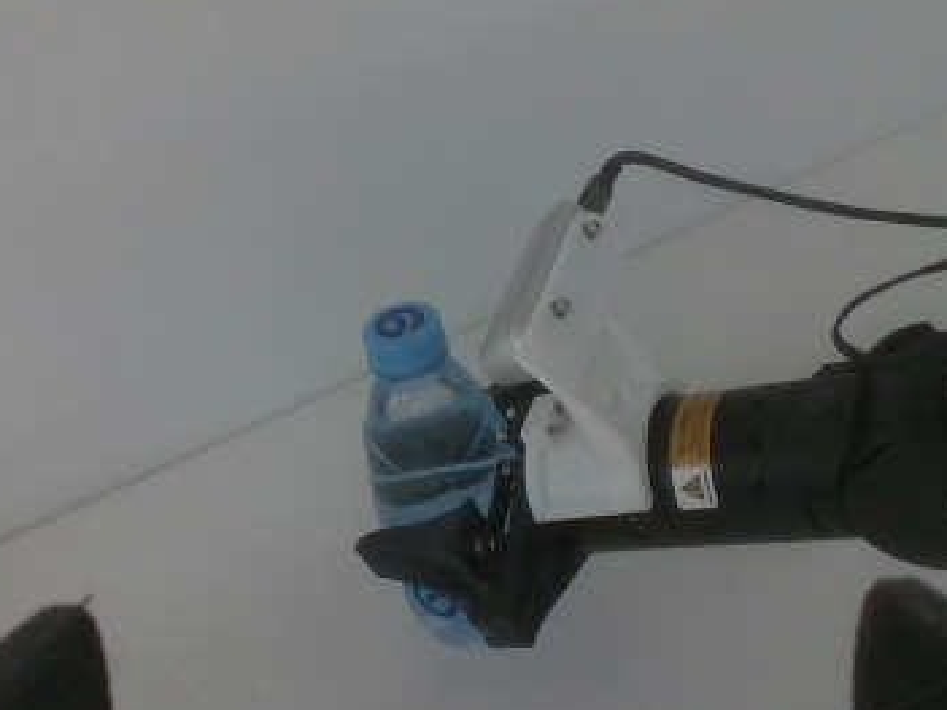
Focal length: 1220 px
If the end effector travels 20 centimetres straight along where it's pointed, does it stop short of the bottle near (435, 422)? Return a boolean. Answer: true
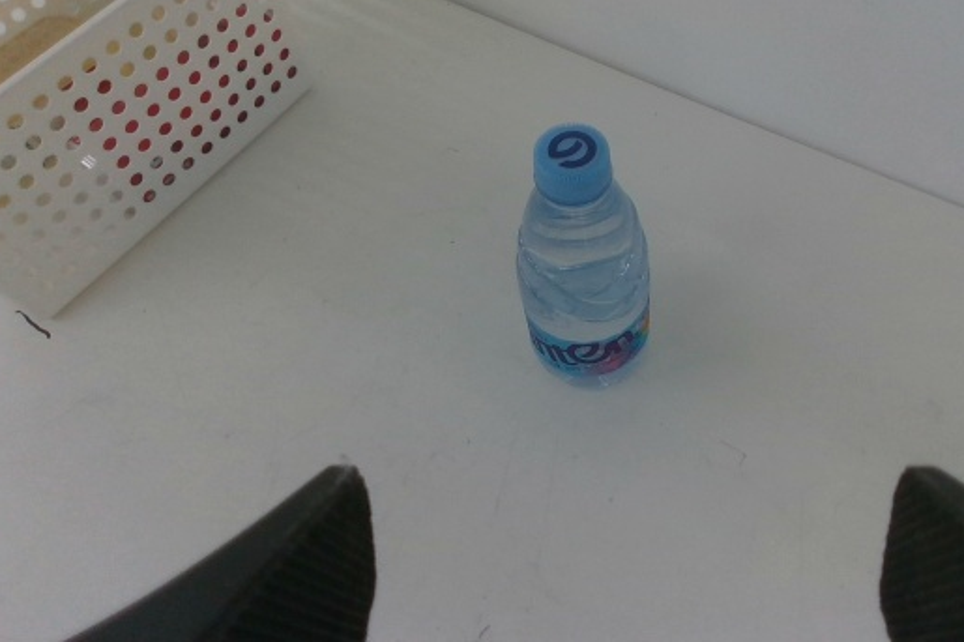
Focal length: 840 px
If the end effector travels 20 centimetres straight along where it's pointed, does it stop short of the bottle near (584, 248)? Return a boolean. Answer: true
